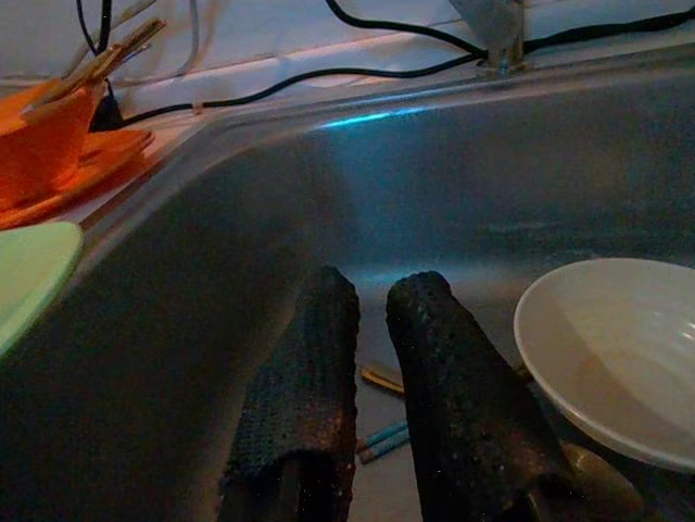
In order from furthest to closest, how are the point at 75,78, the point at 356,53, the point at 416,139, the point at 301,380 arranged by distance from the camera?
the point at 356,53 > the point at 416,139 > the point at 75,78 > the point at 301,380

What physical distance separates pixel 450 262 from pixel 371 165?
0.381 feet

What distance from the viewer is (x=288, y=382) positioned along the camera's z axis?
65mm

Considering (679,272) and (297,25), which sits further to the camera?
(297,25)

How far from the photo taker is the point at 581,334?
1.049 feet

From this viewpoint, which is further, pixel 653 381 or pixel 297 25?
pixel 297 25

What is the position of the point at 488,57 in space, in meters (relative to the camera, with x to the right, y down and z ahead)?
(0.114, -0.155, 0.337)

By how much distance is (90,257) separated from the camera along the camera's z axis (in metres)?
0.24

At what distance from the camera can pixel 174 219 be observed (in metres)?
0.29

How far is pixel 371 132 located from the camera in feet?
1.15

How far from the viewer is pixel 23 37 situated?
1.488 feet

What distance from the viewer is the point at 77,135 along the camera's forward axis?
1.011 ft

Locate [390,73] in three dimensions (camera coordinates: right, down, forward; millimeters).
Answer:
(45, -167, 398)

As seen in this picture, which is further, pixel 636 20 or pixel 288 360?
pixel 636 20

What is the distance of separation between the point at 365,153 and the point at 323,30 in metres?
0.14

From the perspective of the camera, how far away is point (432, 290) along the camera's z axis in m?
0.09

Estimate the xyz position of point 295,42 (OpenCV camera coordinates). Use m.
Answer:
(-0.044, -0.205, 0.418)

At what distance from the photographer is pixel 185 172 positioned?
326mm

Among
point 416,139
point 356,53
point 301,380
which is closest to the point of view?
point 301,380

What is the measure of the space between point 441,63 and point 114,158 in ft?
0.93

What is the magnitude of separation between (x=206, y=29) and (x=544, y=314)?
398 mm

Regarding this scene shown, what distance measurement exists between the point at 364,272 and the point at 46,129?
0.879 feet

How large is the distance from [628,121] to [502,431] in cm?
33.2
